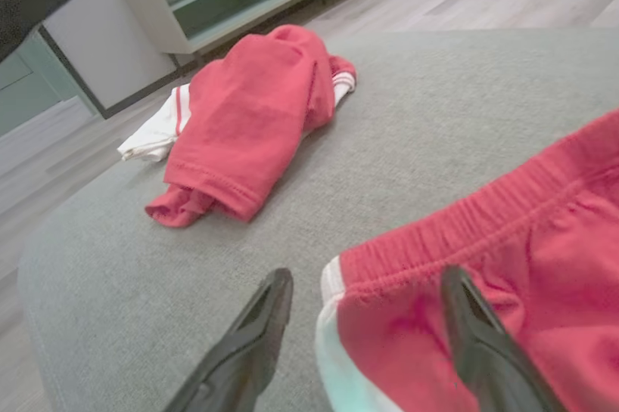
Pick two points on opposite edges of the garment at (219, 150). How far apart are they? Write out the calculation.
Actual span: about 18.8 cm
Edges: (162, 223), (313, 33)
Span in the image = sqrt((313 - 162)^2 + (223 - 33)^2) = 243 px
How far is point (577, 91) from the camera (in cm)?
21.9
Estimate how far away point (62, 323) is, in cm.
24.5
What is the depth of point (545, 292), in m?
0.113
